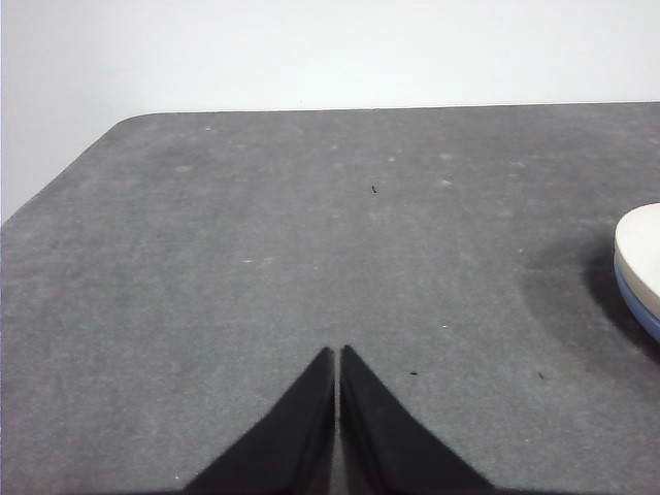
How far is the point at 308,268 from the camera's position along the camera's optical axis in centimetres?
36.0

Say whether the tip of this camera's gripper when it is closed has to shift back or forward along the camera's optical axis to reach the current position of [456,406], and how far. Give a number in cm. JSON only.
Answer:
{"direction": "forward", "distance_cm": 12.9}

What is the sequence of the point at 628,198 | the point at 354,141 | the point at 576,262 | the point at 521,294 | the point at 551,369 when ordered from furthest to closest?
the point at 354,141, the point at 628,198, the point at 576,262, the point at 521,294, the point at 551,369

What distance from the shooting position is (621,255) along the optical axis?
299 millimetres

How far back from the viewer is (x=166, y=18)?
0.62 m

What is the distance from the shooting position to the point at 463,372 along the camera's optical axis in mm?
272

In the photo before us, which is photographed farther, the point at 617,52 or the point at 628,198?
the point at 617,52

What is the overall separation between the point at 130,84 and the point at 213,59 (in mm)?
125

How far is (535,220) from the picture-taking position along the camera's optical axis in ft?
1.38

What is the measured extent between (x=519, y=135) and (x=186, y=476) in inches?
21.56

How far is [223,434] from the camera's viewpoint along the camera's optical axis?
23.9 centimetres

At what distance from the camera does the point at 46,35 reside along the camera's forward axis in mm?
624

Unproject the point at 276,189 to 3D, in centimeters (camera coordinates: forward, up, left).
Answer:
(47.9, 6.0, 6.2)

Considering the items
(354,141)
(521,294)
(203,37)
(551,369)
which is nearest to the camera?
(551,369)

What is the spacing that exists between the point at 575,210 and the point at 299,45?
16.76 inches

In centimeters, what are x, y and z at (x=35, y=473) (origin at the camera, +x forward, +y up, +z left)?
(22.1, -10.7, 14.3)

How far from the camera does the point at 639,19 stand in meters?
0.65

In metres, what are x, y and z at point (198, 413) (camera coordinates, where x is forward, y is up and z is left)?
(0.250, -0.088, 0.074)

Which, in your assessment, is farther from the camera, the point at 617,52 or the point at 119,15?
the point at 617,52

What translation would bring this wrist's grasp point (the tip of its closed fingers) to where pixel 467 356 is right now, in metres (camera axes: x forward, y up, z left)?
(0.159, -0.035, -0.077)

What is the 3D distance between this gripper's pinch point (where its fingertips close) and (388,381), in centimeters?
15.4

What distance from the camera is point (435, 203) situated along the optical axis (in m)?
0.45

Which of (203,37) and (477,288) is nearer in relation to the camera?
(477,288)

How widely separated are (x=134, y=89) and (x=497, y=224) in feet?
1.77

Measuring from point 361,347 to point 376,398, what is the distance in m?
0.20

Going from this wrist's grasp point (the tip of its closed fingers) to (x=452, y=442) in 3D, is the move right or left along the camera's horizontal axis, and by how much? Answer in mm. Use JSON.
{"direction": "right", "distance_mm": 56}

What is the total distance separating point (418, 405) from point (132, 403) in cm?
15.4
